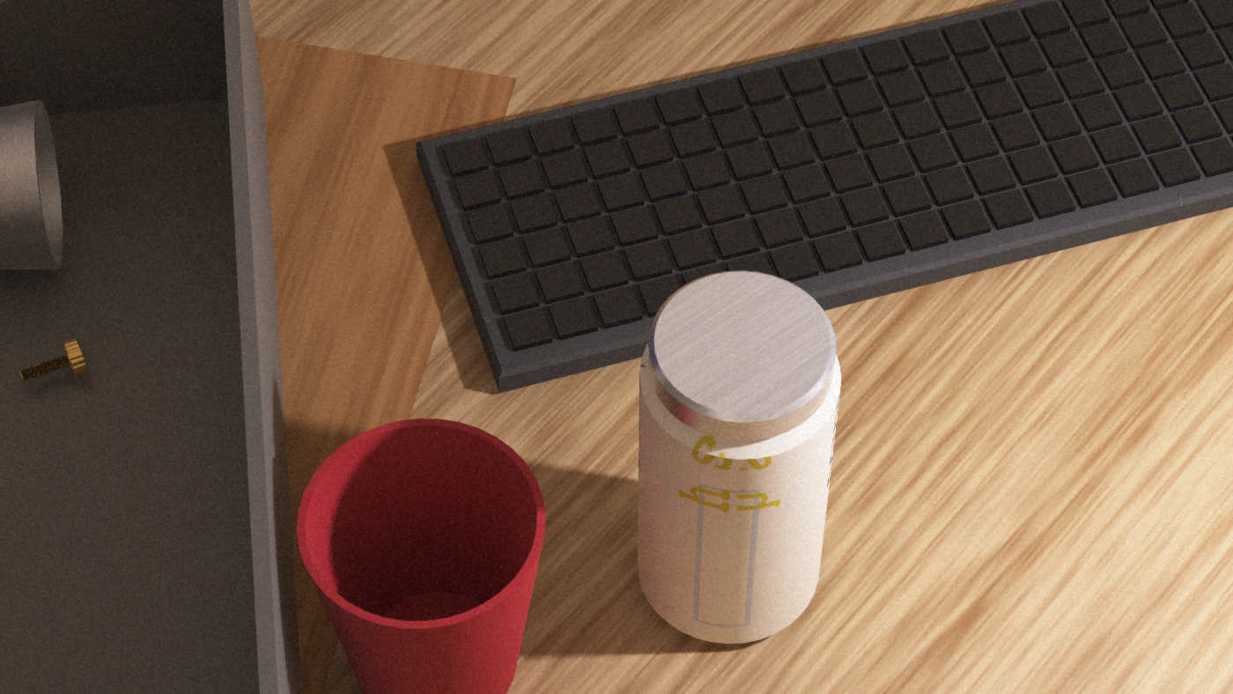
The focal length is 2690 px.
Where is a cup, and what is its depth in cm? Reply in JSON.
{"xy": [424, 555], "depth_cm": 101.3}
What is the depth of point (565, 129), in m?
1.15
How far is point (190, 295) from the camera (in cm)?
111.4
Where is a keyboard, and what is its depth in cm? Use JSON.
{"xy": [837, 171], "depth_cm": 113.5}
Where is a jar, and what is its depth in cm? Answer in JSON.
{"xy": [735, 454], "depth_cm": 91.2}
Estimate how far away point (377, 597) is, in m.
1.01
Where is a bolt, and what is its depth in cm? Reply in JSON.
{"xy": [48, 366], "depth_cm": 108.1}
